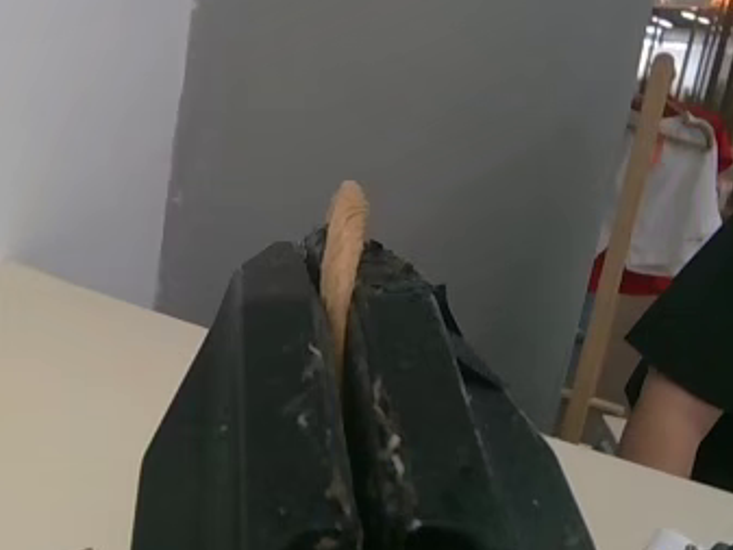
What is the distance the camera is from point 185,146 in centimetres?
100.5

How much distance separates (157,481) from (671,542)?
26.6 centimetres

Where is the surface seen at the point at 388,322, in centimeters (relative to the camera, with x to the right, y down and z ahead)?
(0.2, 0.4, 7.5)

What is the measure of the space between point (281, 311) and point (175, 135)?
96.5cm

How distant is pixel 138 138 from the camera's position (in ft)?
3.051

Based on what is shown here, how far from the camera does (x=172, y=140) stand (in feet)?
3.277

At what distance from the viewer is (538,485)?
66 mm

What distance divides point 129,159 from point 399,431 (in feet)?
2.988

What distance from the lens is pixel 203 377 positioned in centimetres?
7.0

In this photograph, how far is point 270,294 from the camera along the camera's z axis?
7.5 cm

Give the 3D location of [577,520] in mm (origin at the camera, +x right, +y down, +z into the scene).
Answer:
(15, 18, 66)

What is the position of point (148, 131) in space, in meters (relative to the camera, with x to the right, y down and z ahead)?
(-0.246, -0.163, 0.946)

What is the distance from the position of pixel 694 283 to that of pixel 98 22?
0.630 m

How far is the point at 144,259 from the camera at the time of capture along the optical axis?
101.6 cm

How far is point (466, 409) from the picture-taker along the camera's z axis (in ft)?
0.223

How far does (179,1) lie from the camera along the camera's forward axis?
3.039ft
